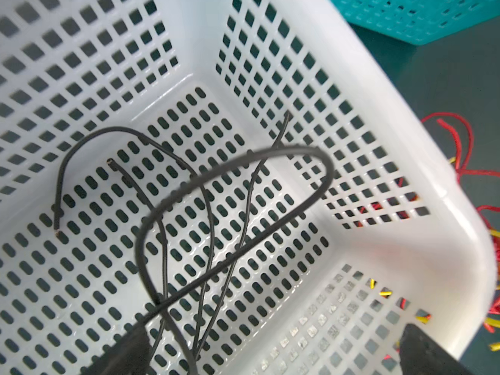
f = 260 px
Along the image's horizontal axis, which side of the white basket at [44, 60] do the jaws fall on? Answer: Right.
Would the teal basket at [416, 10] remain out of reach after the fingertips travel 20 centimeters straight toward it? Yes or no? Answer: Yes.
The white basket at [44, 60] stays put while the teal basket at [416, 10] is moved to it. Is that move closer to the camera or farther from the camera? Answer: Closer.
